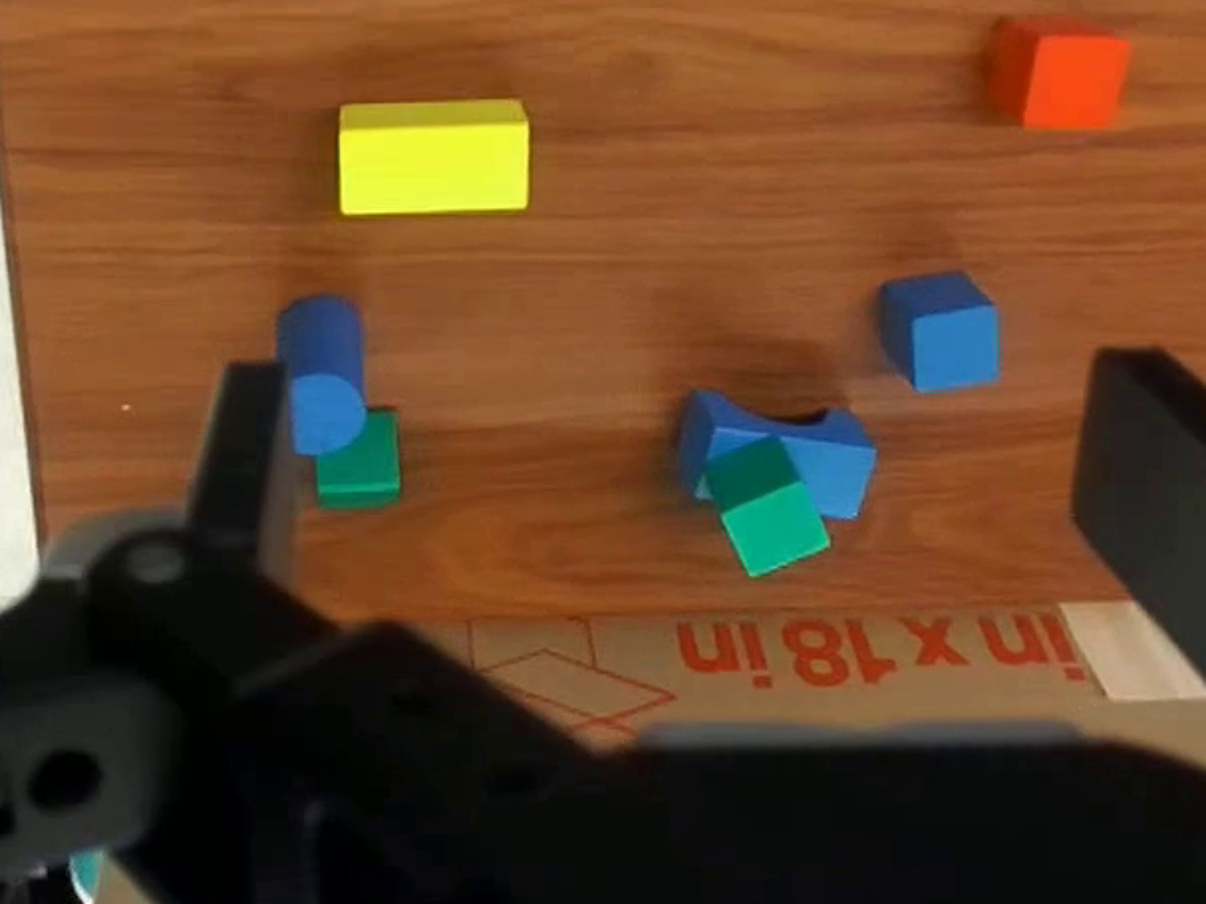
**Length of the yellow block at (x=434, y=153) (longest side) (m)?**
0.061 m.

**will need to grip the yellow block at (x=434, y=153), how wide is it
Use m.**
0.037 m.

